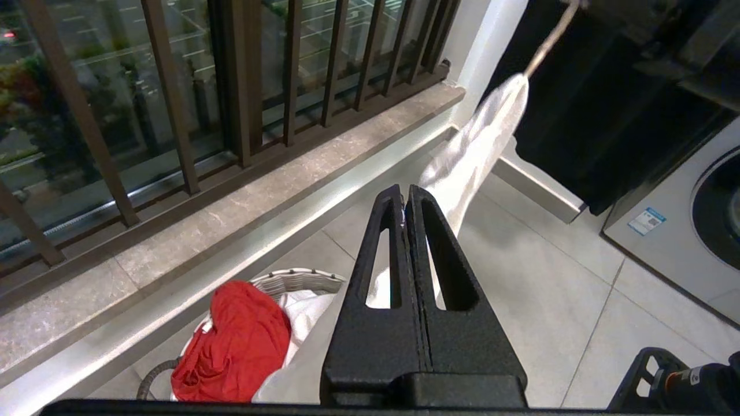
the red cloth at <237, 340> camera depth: 58.4 cm
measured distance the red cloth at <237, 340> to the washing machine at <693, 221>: 135.5 cm
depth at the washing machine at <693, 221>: 115.8 cm
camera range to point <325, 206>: 113.4 cm
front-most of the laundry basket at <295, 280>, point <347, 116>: the laundry basket at <295, 280>
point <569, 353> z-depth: 108.2 cm
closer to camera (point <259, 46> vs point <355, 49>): point <259, 46>
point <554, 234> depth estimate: 138.1 cm
